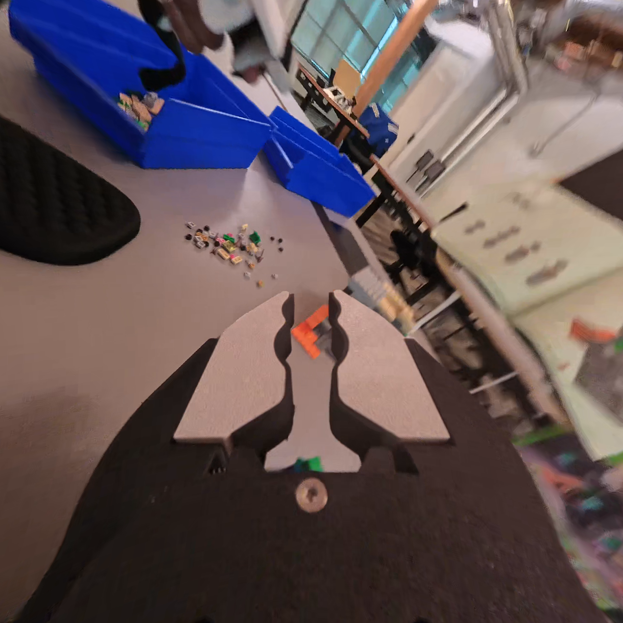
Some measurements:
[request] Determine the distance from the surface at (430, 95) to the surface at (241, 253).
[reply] 615.6 centimeters.
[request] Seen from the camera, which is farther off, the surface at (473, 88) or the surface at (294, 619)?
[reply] The surface at (473, 88).
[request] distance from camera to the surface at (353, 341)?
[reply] 9.4 centimeters.
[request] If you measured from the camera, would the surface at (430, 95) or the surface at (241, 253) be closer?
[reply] The surface at (241, 253).
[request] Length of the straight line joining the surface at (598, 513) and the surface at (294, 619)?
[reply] 54.1 centimeters.
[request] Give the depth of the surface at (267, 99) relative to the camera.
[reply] 84.4 centimeters.
